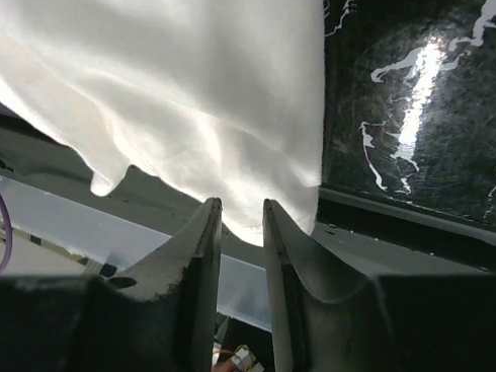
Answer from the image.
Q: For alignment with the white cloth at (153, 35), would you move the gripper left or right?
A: The side of the gripper that the white cloth at (153, 35) is on is the left.
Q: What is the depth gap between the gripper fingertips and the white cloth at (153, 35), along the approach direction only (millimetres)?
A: Only counting the approach direction, the white cloth at (153, 35) is forward of the fingertip plane by 14 mm.
